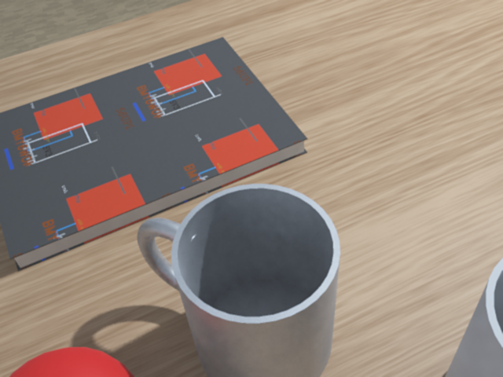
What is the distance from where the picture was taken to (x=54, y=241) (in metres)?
0.385

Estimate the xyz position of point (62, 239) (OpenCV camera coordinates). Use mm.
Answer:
(-125, 34, 389)

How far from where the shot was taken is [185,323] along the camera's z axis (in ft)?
1.166

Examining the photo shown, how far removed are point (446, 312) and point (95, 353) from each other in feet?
0.664

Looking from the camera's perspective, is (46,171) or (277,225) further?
(46,171)

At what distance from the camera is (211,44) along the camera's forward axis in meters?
0.516

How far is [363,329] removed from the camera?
0.346 m

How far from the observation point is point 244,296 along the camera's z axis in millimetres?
361

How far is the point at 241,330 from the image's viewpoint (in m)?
0.258

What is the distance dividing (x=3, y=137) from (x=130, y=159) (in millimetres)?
107

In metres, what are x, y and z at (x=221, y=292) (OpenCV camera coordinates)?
(-0.019, 0.064, 0.360)

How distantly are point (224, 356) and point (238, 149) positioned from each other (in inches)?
7.11

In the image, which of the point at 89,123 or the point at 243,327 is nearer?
the point at 243,327

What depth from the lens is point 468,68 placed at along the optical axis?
0.496 metres

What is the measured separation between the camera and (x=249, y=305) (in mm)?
356

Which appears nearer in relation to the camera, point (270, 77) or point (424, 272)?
point (424, 272)

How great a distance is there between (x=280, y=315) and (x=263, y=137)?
0.204 meters

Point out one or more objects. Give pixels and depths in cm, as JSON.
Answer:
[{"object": "book", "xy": [134, 148], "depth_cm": 43.6}]
